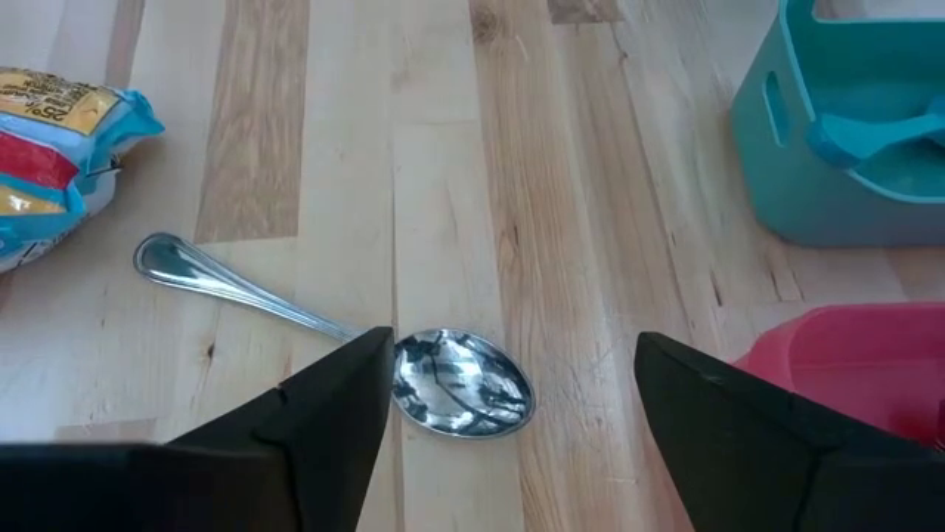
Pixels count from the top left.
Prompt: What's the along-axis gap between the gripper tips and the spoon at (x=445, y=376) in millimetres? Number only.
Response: 57

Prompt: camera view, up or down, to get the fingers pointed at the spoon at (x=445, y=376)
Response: down

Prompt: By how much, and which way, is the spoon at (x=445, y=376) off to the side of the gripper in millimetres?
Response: 21 left

